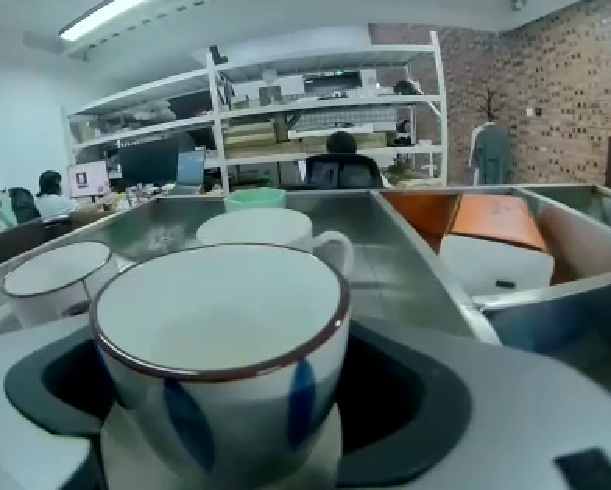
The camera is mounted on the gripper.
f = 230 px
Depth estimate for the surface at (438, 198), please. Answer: It's roughly 30.7 centimetres from the lens.
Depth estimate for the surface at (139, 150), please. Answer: It's roughly 147.0 centimetres from the lens.
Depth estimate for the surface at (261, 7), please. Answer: It's roughly 176.7 centimetres from the lens.
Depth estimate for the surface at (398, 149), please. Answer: It's roughly 185.1 centimetres from the lens.
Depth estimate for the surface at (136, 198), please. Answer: It's roughly 144.3 centimetres from the lens.
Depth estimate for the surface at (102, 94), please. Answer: It's roughly 204.1 centimetres from the lens.
